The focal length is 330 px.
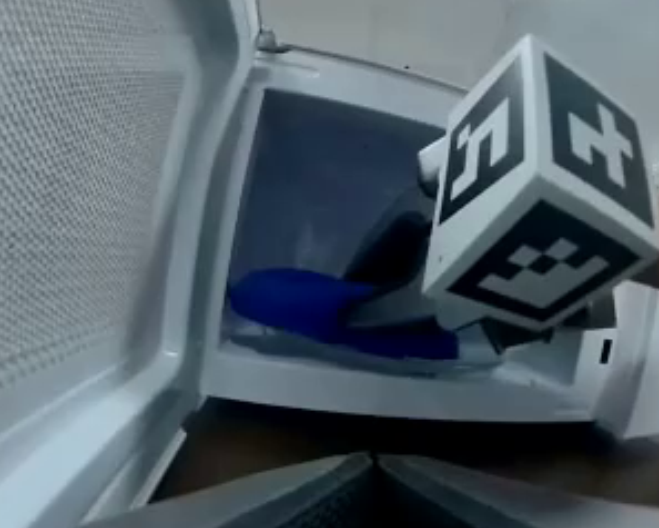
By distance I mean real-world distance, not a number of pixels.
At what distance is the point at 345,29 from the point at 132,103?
15.024ft

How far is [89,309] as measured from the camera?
9.9 centimetres

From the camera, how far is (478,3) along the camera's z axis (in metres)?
2.777

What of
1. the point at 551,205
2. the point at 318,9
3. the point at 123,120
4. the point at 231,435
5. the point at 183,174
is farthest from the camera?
the point at 318,9

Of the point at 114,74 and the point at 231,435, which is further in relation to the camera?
the point at 231,435

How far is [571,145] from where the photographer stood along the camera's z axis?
3.16 inches

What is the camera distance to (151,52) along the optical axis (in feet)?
0.343

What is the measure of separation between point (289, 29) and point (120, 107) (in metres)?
4.790

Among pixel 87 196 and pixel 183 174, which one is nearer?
pixel 87 196

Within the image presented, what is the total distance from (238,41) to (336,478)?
0.193 metres

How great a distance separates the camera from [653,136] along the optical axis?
217.6 centimetres

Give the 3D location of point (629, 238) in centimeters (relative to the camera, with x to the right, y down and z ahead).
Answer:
(9.1, -1.0, 7.9)

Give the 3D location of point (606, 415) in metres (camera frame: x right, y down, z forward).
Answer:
(0.246, 0.134, 0.221)

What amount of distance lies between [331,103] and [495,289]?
0.553ft

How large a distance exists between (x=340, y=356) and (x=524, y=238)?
0.172 m

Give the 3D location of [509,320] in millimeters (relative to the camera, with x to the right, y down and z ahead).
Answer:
(74, 23, 125)

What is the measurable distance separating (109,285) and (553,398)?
0.992 feet

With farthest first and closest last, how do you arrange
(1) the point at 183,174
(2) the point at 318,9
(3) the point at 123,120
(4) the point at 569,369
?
(2) the point at 318,9 → (4) the point at 569,369 → (1) the point at 183,174 → (3) the point at 123,120

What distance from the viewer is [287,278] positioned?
0.242 meters

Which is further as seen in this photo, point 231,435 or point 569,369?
point 569,369

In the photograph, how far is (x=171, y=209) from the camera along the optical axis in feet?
0.497

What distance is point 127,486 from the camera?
3.96 inches

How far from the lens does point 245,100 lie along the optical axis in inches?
8.24
